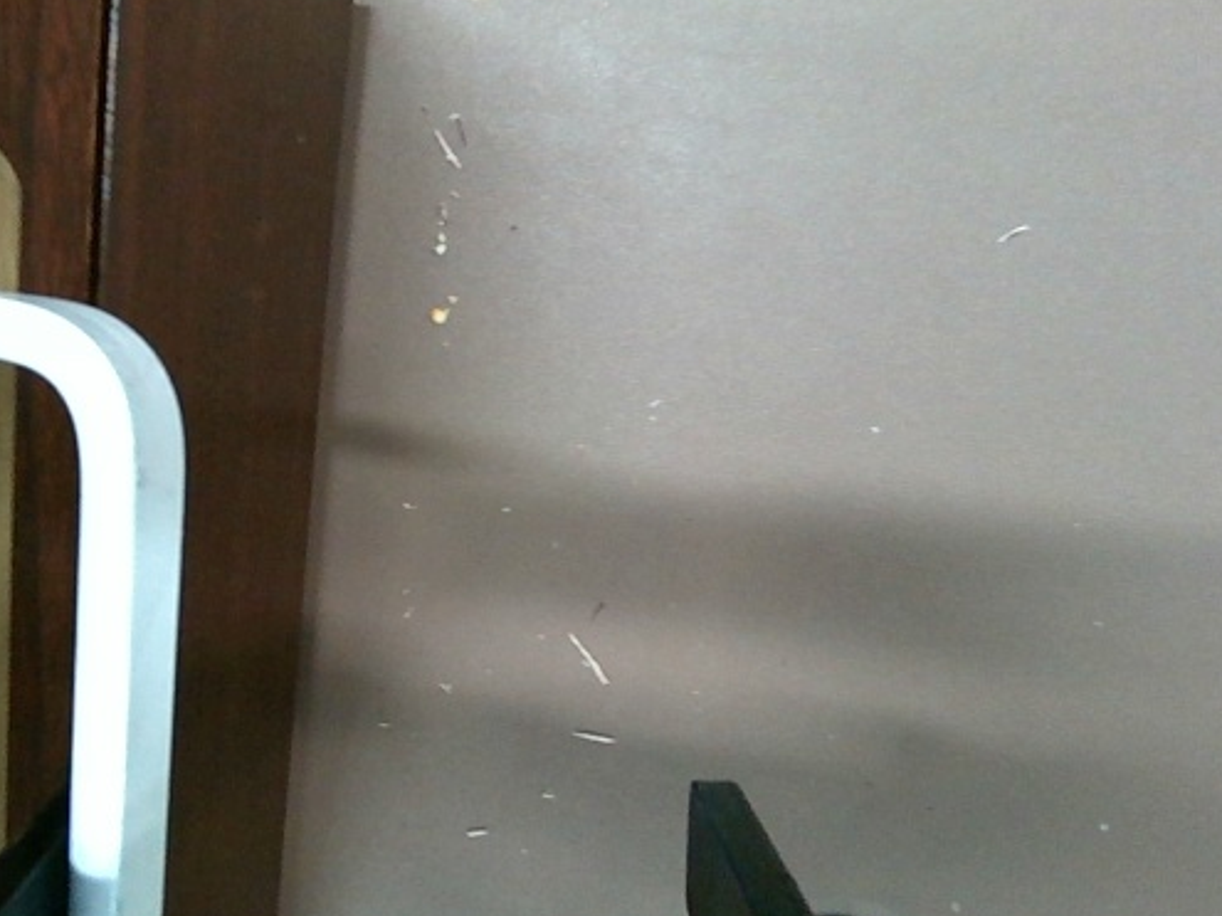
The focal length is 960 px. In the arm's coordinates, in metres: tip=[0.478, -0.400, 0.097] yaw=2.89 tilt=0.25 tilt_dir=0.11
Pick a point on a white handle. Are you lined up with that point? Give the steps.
White handle: at (107, 374)
Going straight down, the gripper lands at: (521, 602)
Error right in the picture ≈ -0.019 m
Error up in the picture ≈ 0.080 m
Picture right, in the arm's axes = (cos(yaw), sin(yaw)) = (cos(2.89), sin(2.89)) = (-0.969, 0.249)
Picture up, in the arm's axes = (-sin(yaw), cos(yaw)) = (-0.249, -0.969)
Move = error right * picture right + error up * picture up = -0.019 * (-0.969, 0.249) + 0.080 * (-0.249, -0.969) = (-0.002, -0.082) m
Goal = tip + move = (0.478, -0.400) + (-0.002, -0.082) = (0.476, -0.482) m
Distance to move = sqrt((-0.002)^2 + (-0.082)^2) = 0.082 m
Lined up (within 0.02 m)? 0.082 >= 0.02, so no
